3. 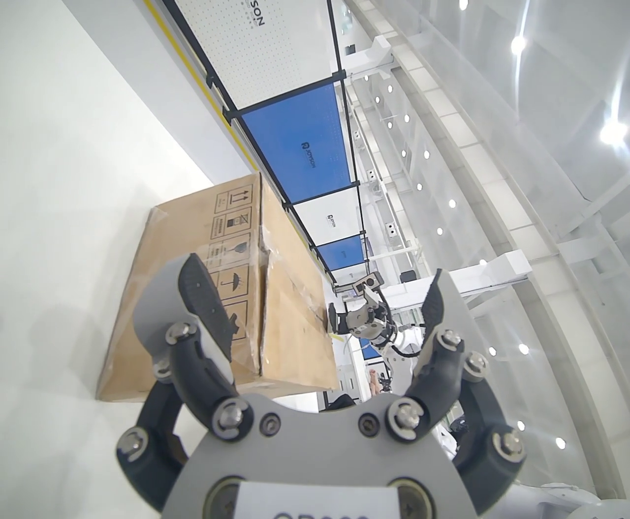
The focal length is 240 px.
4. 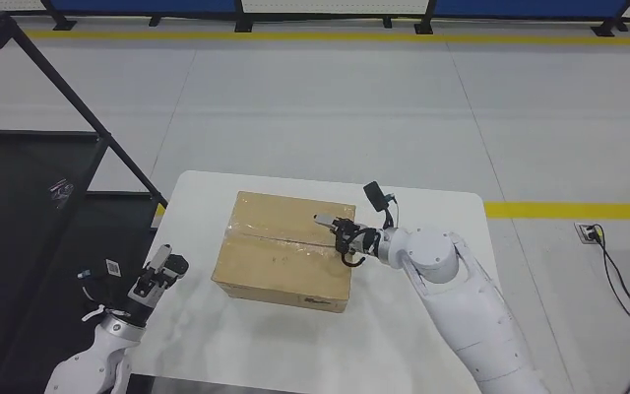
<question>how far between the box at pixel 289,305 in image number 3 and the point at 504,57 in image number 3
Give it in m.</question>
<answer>6.45 m</answer>
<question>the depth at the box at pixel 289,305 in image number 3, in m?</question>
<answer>0.28 m</answer>
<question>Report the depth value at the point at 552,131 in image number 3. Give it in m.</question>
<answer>3.78 m</answer>
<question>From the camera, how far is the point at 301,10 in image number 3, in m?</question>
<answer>1.58 m</answer>
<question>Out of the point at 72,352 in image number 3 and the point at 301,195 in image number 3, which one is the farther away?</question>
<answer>the point at 301,195 in image number 3</answer>
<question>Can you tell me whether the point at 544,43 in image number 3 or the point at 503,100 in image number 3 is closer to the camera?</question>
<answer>the point at 544,43 in image number 3</answer>
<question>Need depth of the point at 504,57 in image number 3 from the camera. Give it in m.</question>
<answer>4.01 m</answer>
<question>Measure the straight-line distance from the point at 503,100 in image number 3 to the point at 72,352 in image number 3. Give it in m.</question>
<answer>6.54 m</answer>
